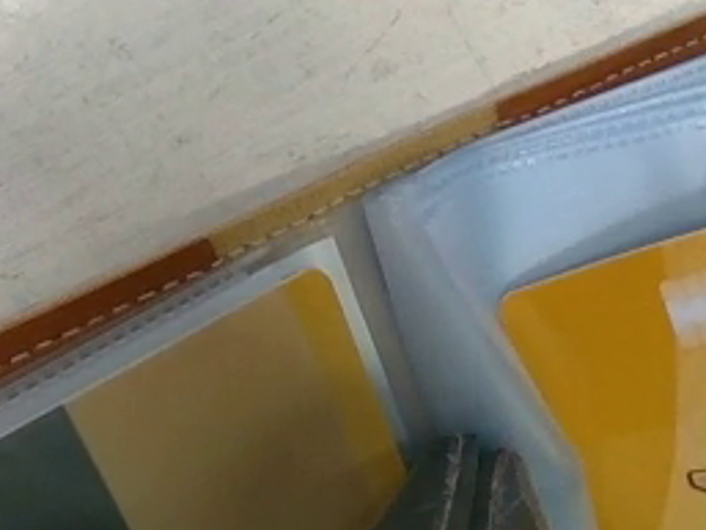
Question: In terms of distance to the camera, which is greater: the spot at pixel (624, 484) or the spot at pixel (111, 97)?
Answer: The spot at pixel (624, 484)

Question: Judging from the image, how far is the spot at pixel (495, 394) from the spot at pixel (111, 97)?
Answer: 0.063 m

Question: Check whether the distance from the camera to the spot at pixel (309, 267) exceeds 0.059 m.
Answer: Yep

Question: Range to the spot at pixel (207, 218)?
Answer: 0.137 m

Question: Is the spot at pixel (103, 243) less than 0.17 m out from the lens?
Answer: Yep

Question: In this picture, how far from the camera is the spot at pixel (171, 245)?
Answer: 0.136 m

Question: depth from camera for the spot at pixel (495, 394)
Answer: 0.151 m

